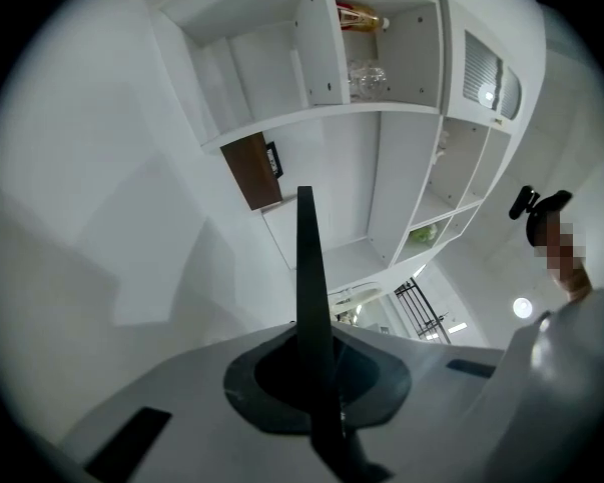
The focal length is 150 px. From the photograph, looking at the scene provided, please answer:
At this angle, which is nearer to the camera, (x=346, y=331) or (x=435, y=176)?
(x=346, y=331)

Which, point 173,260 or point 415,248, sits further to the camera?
point 415,248

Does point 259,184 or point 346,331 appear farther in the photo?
point 259,184

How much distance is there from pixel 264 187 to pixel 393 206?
492mm

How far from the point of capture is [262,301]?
0.941 feet

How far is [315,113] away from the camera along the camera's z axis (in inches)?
8.02

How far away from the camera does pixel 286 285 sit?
1.973ft

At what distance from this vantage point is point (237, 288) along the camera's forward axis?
0.677 ft

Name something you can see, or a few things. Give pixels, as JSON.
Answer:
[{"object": "thin black strip", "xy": [307, 275]}]

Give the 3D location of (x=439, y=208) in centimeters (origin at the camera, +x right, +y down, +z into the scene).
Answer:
(60.9, -15.2, 52.5)

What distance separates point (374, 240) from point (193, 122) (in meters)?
0.87

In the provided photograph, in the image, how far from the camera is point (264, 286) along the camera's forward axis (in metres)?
0.33

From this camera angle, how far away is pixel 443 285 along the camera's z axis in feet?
10.92

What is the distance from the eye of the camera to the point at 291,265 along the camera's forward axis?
82.7 centimetres

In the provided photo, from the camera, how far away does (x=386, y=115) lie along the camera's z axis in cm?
37.8

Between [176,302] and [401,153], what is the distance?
0.62 metres

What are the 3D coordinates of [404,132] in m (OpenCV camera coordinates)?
(0.306, -0.335, 0.347)

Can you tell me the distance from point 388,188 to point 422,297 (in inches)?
187.22
